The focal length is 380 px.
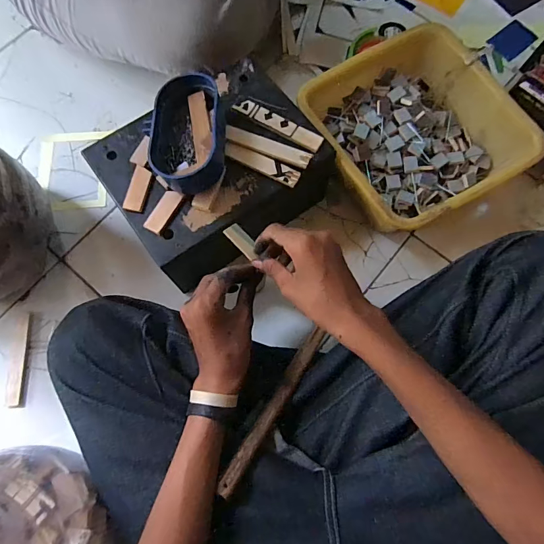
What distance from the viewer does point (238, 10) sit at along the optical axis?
0.533 metres

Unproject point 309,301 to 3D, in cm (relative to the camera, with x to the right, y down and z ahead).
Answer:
(3.8, 3.0, 38.3)

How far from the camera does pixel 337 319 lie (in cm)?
37.1

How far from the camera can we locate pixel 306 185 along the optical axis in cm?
62.0

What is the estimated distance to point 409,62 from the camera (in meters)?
0.619

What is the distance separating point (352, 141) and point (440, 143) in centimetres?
13.9

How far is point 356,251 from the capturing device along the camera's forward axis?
60.8 cm

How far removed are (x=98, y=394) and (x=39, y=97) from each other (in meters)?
0.559

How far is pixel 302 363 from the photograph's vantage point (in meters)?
0.477

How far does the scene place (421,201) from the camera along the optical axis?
0.560 m

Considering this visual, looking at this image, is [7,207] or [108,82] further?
[108,82]

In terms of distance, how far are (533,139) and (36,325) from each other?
76.4 centimetres

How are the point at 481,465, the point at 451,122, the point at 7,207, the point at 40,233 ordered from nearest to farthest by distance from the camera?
the point at 481,465, the point at 7,207, the point at 40,233, the point at 451,122

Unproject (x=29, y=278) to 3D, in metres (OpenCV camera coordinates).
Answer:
(-0.349, 0.009, 0.549)

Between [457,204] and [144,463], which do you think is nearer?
[144,463]

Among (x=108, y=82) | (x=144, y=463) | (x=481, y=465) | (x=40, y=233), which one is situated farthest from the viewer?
(x=108, y=82)

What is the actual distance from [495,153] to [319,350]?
0.414 m

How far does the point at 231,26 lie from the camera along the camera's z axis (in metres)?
0.529

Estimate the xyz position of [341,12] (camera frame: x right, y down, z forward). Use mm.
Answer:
(136, -507, 744)

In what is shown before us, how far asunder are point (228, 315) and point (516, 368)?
0.935ft

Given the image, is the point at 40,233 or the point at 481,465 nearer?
the point at 481,465

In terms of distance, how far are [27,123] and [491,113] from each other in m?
0.757

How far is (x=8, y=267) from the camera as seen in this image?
0.506 meters
